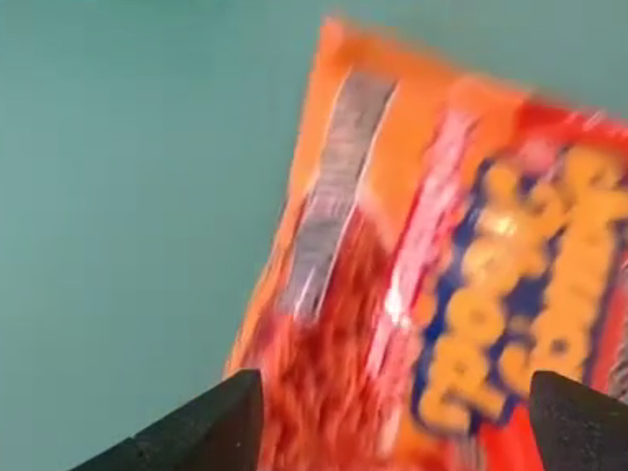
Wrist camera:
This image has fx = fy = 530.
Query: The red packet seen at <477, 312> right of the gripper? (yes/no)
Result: Yes.
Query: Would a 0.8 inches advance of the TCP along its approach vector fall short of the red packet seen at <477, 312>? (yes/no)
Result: Yes.
